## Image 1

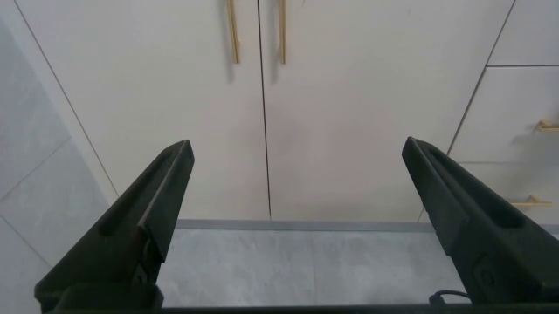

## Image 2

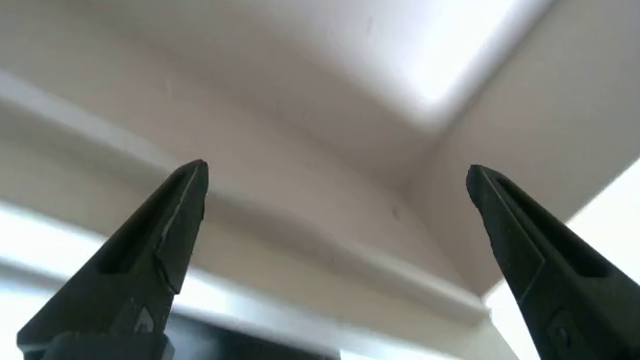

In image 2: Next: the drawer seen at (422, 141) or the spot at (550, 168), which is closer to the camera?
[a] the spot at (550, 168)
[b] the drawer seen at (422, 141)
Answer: [a]
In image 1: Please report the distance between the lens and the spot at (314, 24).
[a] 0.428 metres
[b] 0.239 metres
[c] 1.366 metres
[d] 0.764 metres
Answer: [a]
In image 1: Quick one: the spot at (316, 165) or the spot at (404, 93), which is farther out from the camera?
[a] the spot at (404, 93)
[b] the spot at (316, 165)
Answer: [b]
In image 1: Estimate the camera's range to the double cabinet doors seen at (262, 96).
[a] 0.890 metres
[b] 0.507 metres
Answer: [b]
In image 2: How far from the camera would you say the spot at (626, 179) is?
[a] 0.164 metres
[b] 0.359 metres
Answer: [a]
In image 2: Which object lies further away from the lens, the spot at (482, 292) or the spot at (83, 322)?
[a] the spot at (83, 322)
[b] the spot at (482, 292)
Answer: [b]
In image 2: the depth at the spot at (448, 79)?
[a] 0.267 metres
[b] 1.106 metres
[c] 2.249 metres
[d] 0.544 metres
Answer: [a]
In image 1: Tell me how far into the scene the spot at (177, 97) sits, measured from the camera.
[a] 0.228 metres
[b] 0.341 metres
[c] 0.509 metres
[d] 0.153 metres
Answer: [c]
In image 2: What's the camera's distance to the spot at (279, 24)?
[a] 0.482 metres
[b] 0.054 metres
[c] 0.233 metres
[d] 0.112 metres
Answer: [c]
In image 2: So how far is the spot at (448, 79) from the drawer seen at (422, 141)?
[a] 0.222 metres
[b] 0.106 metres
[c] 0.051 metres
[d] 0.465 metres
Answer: [c]
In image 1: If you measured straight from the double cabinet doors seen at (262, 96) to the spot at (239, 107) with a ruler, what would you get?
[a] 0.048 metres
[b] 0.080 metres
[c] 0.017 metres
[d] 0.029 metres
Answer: [a]
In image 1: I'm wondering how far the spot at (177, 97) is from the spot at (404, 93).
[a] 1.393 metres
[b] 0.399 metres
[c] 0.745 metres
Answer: [b]
